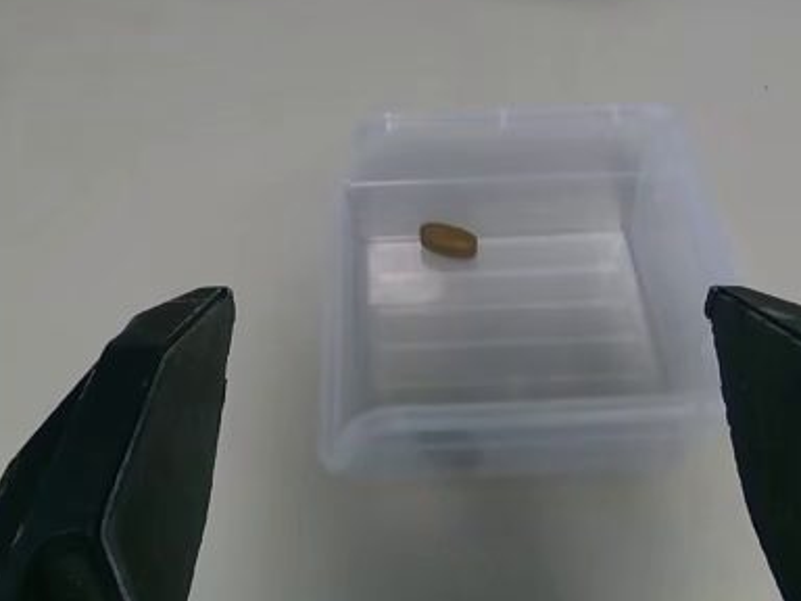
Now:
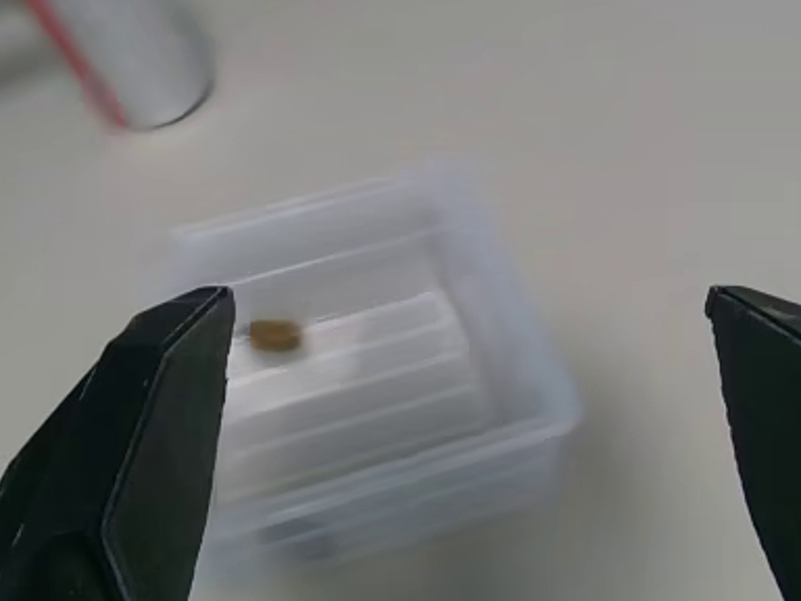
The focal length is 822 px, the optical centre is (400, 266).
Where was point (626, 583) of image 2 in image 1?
[755, 565]
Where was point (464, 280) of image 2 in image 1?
[647, 230]
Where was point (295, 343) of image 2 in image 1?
[470, 252]
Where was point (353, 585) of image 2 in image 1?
[488, 497]
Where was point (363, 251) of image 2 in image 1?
[550, 177]
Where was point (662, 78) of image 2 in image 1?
out of view
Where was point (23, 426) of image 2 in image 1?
[199, 272]
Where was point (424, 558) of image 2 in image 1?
[560, 490]
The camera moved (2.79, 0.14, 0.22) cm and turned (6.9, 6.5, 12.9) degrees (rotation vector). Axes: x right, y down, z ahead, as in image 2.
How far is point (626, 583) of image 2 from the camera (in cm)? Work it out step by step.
Same point in image 1: (755, 565)
Lens distortion: small
Corrected for the turn = (755, 565) rotated by (-6.9, -6.5, -12.9) degrees = (731, 586)
Disparity in x = 731 - 626 = 105 px
Pixels from centre = 731 - 400 = 331 px
Depth = (focal length · move right - pixels from centre · move ahead) / disparity = (822 · 2.79 - 331 · 0.22) / 105 = (2293.38 - 72.82) / 105 = 2220.56 / 105 = 21.1 cm
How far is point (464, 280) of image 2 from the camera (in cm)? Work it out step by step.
Same point in image 1: (647, 230)
Lens distortion: small
Corrected for the turn = (647, 230) rotated by (-6.9, -6.5, -12.9) degrees = (546, 286)
Disparity in x = 546 - 464 = 82 px
Pixels from centre = 546 - 400 = 146 px
Depth = (focal length · move right - pixels from centre · move ahead) / disparity = (822 · 2.79 - 146 · 0.22) / 82 = (2293.38 - 32.12) / 82 = 2261.26 / 82 = 27.6 cm
